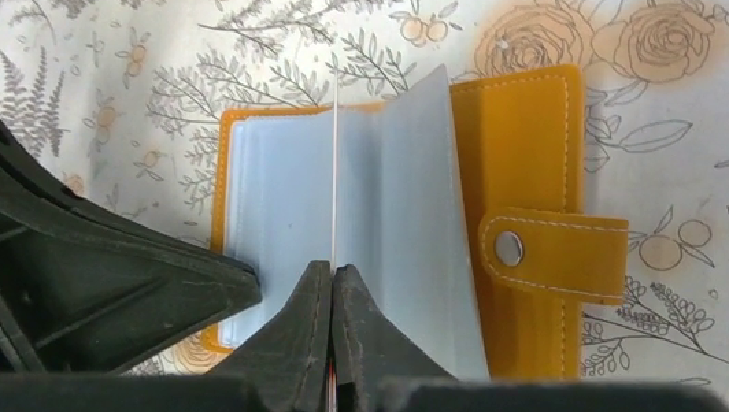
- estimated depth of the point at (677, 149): 186 mm
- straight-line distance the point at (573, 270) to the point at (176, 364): 175 mm
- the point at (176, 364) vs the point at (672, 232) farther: the point at (176, 364)
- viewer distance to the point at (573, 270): 174 mm
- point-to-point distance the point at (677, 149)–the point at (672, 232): 25 mm
